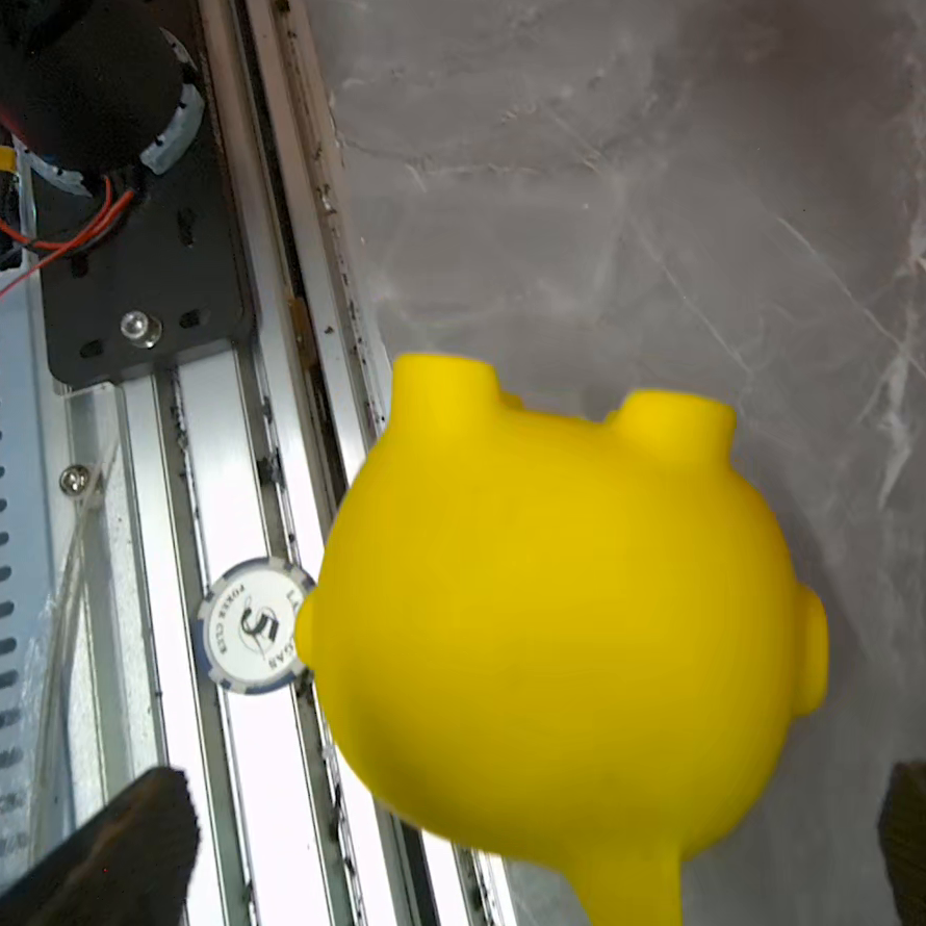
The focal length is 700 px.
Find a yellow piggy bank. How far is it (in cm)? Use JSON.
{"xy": [563, 635], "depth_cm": 12.6}
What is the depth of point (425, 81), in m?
0.282
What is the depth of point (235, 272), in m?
0.253
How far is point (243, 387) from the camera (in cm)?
25.0
